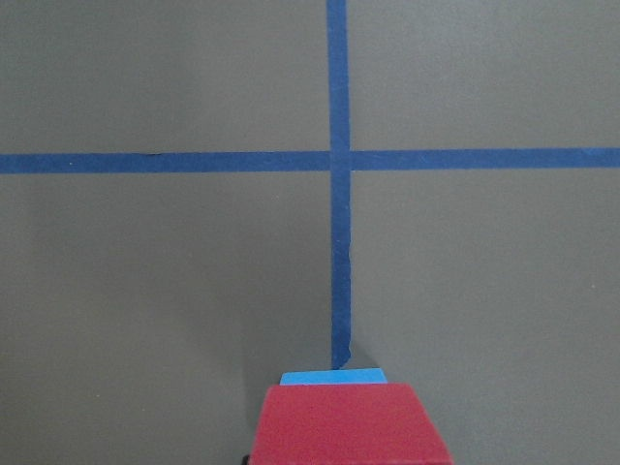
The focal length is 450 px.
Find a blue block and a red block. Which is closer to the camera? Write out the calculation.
Blue block: at (333, 376), depth ≈ 22.0 cm
Red block: at (349, 426), depth ≈ 13.5 cm
Compare the depths: 13.5 < 22.0
Answer: red block
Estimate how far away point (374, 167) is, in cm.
22.5
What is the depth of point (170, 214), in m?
0.226
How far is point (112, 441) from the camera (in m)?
0.228
